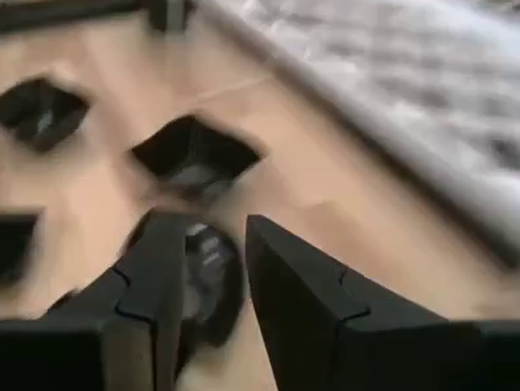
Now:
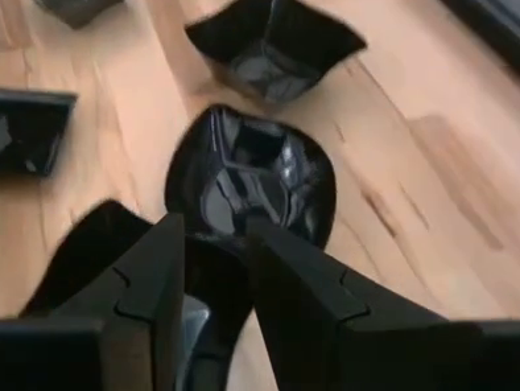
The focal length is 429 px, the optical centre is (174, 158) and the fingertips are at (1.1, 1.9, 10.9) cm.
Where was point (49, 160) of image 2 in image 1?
[20, 266]
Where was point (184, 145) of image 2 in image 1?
[130, 243]
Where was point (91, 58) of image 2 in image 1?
[54, 178]
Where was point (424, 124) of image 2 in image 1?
[320, 209]
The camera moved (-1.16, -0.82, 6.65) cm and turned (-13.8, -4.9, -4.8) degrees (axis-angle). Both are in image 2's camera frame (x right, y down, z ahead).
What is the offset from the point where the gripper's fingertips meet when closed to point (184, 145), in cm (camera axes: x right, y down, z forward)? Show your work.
Match in image 1: (130, 243)
Lens distortion: small
Without the rotation = (130, 243) rotated by (13.8, 4.9, 4.8) degrees = (165, 136)
Shift in x = 165 − 184 = -19 px
Pixels from centre = 165 − 174 = -9 px
Depth = (focal length × move right − pixels from centre × move ahead) / shift = (429 × (-1.16) − (-9) × 6.65) / (-19) = (-497.64 − (-59.85)) / (-19) = -437.79 / (-19) = 23.0 cm
Right of the camera = (x − centre x) × depth / focal length = (184 − 174) × 23.0 / 429 = 0.5 cm
Down from the camera = (y − centre y) × depth / focal length = (145 − 158) × 23.0 / 429 = -0.7 cm
Offset = (right, down, depth) − fingertips = (0.5, -0.7, 23.0) − (1.1, 1.9, 10.9) = (-0.6, -2.6, 12.1) cm
Between the fingers? no
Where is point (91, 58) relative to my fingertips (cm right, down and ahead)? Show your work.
Match in image 1: (54, 178)
Lens distortion: small
Without the rotation = (54, 178) rotated by (13.8, 4.9, 4.8) degrees = (94, 66)
Shift in y = 66 − 58 = 8 px, too small to triangulate
Depth ≈ 31.0 cm
Right of the camera = (x − centre x) × depth / focal length = (91 − 174) × 31.0 / 429 = -6.0 cm
Down from the camera = (y − centre y) × depth / focal length = (58 − 158) × 31.0 / 429 = -7.2 cm
Offset = (right, down, depth) − fingertips = (-6.0, -7.2, 31.0) − (1.1, 1.9, 10.9) = (-7.1, -9.1, 20.1) cm
Between the fingers? no
